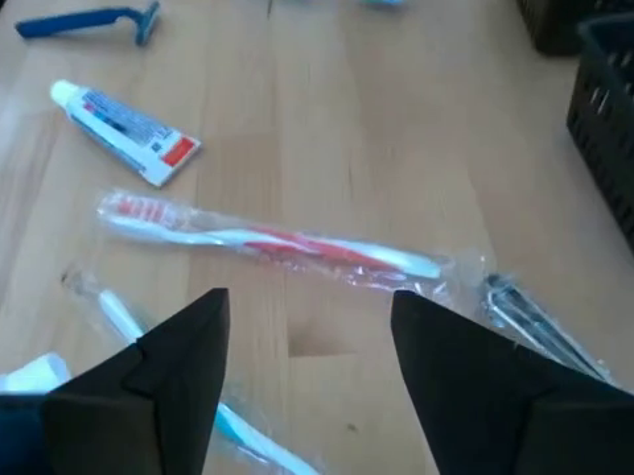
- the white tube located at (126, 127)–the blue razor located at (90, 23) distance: 12.4 centimetres
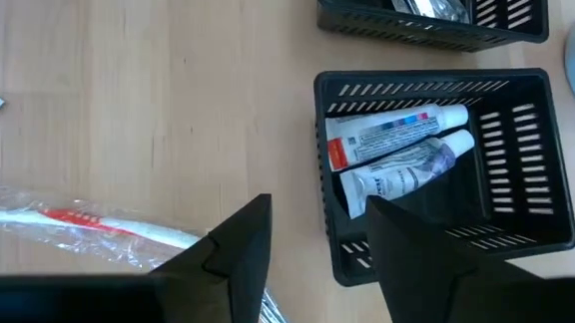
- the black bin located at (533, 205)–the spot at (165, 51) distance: 26.3 centimetres
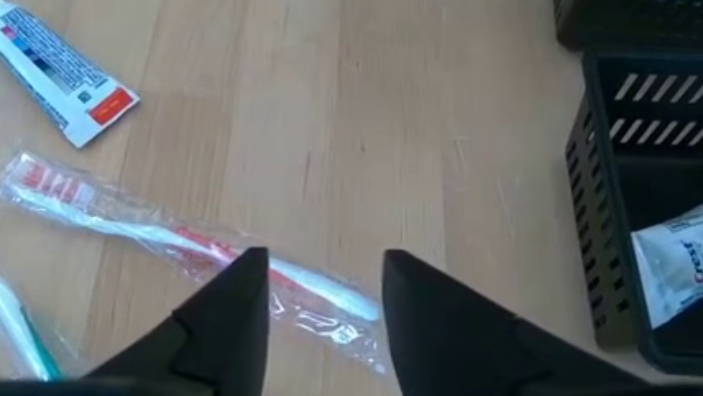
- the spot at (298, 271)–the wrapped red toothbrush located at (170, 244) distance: 5.2 centimetres
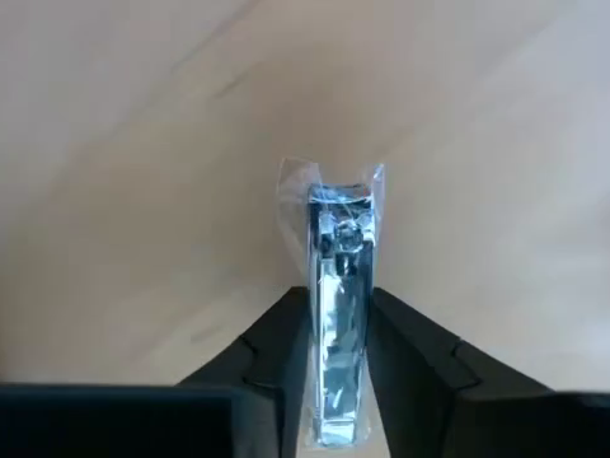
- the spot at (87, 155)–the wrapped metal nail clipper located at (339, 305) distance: 7.1 centimetres
